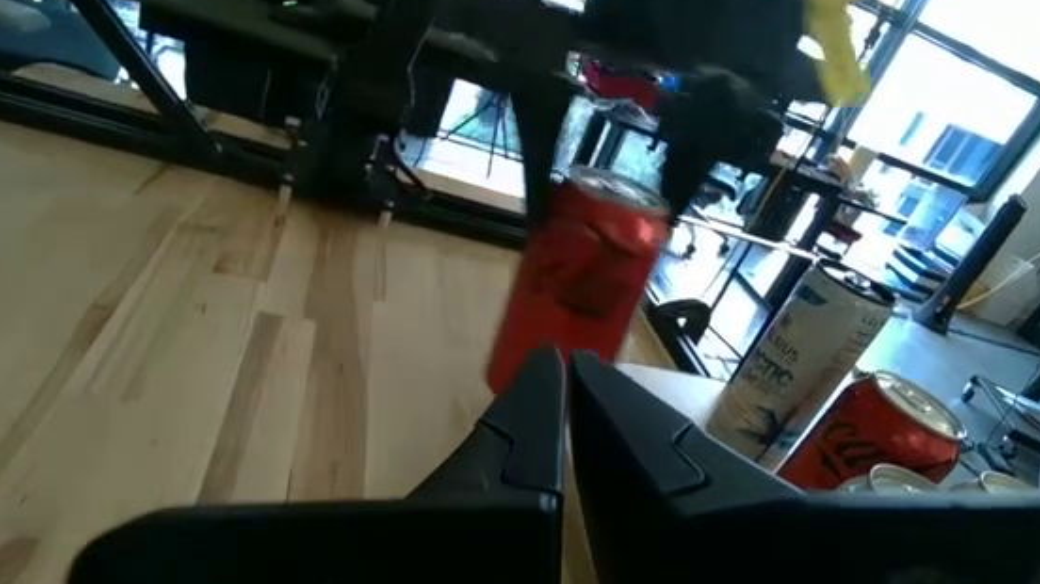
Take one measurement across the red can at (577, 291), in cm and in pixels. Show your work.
True span ~ 5.7 cm
Edge pixels: (519, 267), (632, 315)
Apparent span = sqrt((632 - 519)**2 + (315 - 267)**2) = 123 px
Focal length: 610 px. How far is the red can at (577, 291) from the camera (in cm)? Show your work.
Depth = focal length * true span / apparent span = 610 * 5.7 / 123 = 28.3 cm
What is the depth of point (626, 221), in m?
0.27
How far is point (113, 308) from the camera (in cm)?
41.7
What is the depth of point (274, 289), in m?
0.50
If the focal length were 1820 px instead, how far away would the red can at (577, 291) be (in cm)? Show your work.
Depth = focal length * true span / apparent span = 1820 * 5.7 / 123 = 84.3 cm
